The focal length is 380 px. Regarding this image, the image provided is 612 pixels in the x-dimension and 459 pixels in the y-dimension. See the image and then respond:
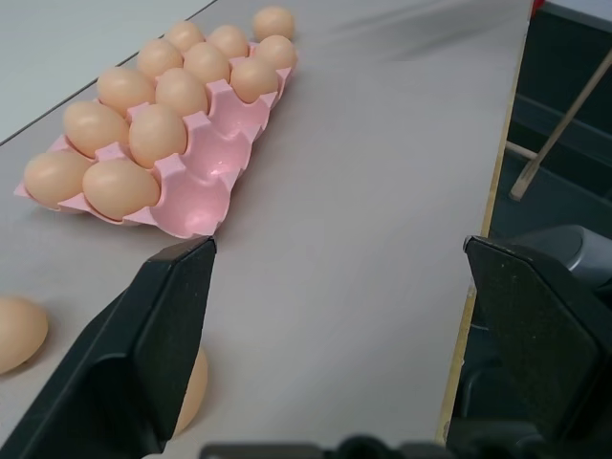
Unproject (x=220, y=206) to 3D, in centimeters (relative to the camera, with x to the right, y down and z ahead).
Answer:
(-5.5, -1.6, 24.1)

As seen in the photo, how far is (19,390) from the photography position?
0.598ft

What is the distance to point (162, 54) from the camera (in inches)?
12.26

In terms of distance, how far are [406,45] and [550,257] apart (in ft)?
1.31

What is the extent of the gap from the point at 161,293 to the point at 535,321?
73 mm

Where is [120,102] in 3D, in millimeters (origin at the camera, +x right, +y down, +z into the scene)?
(-139, -97, 280)

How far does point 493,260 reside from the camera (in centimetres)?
9.1

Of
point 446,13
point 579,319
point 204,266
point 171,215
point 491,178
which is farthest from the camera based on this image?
point 446,13

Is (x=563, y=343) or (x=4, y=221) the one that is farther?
(x=4, y=221)

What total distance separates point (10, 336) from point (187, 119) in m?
0.17

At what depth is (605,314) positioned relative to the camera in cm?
6.5

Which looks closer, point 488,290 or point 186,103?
point 488,290

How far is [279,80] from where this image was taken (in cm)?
31.5

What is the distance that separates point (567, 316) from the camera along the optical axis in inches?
2.58

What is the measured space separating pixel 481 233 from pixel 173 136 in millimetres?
221

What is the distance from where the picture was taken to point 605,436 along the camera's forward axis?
0.06 metres

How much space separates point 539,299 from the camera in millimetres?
73

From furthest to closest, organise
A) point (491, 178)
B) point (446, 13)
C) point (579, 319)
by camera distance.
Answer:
point (446, 13), point (491, 178), point (579, 319)

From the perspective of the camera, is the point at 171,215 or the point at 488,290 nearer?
the point at 488,290

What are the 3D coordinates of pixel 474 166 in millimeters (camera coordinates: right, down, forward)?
(135, -52, 300)

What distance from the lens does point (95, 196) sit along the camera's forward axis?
22.0 cm
